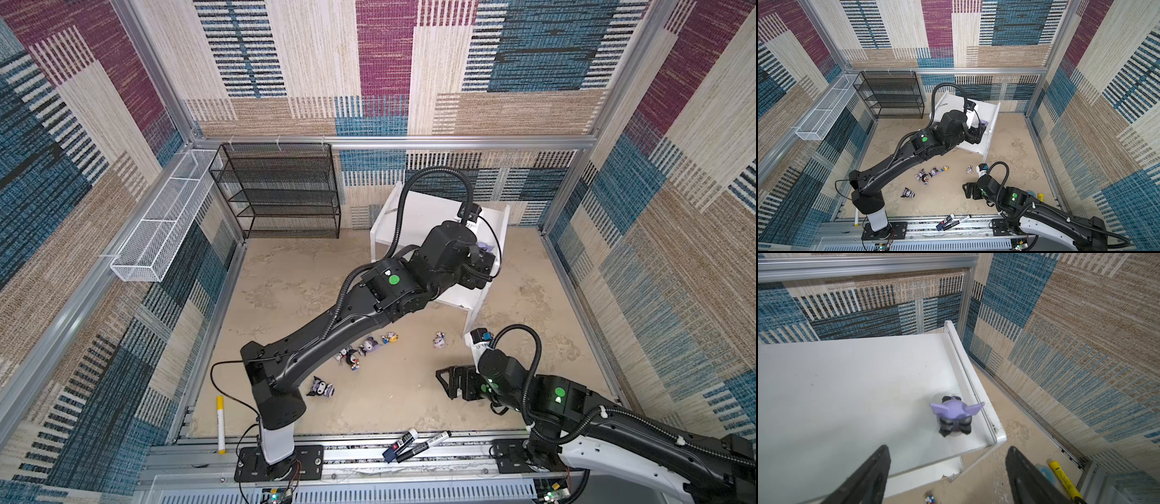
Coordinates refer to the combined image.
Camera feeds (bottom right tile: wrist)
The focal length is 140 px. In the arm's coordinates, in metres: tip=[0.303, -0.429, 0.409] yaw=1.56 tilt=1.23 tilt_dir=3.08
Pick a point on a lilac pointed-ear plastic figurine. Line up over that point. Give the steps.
Lilac pointed-ear plastic figurine: pixel (955, 418)
Where the gripper would land: (942, 473)
Offset right in the image ≈ 0.007 m
Offset up in the image ≈ 0.032 m
Image right, in the arm's axes = (cos(yaw), sin(yaw)) = (cos(1.56), sin(1.56)) = (0.011, 1.000)
Image up, in the arm's axes = (-sin(yaw), cos(yaw)) = (-1.000, 0.011)
Move = offset right × image right + offset up × image up = 0.007 × (0.011, 1.000) + 0.032 × (-1.000, 0.011) = (-0.032, 0.007) m
New position = tip + move = (0.303, -0.429) + (-0.032, 0.007) = (0.271, -0.422) m
Distance to move = √((-0.032)² + 0.007²) = 0.033 m
Lined up already (within 0.02 m)? 0.033 ≥ 0.02, so no
